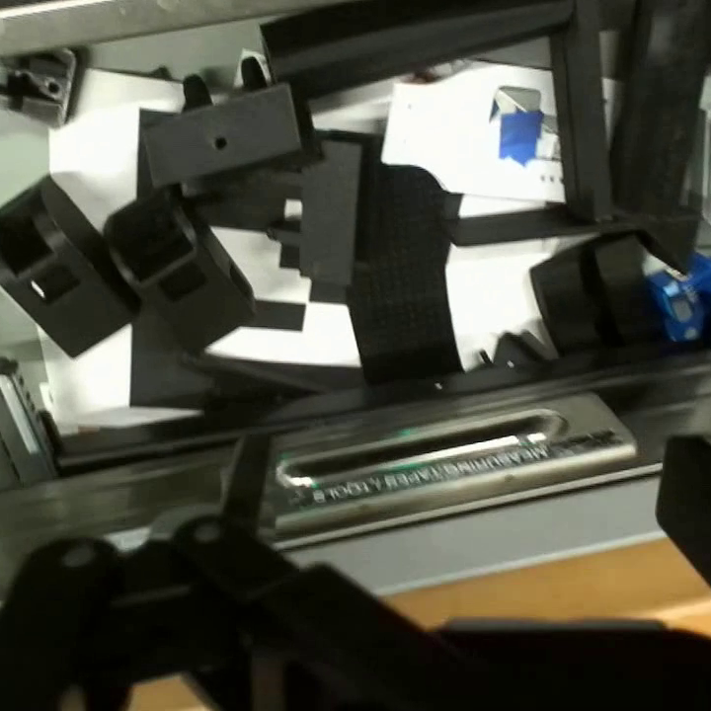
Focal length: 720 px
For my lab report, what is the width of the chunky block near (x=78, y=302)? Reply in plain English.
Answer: My estimate is 5.6cm.
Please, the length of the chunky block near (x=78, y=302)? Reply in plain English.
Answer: I'd say 8.8cm.
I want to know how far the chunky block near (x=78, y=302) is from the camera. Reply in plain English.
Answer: About 37.9cm from the camera.
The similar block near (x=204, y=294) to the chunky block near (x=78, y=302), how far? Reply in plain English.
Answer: Looks like 6.5cm.
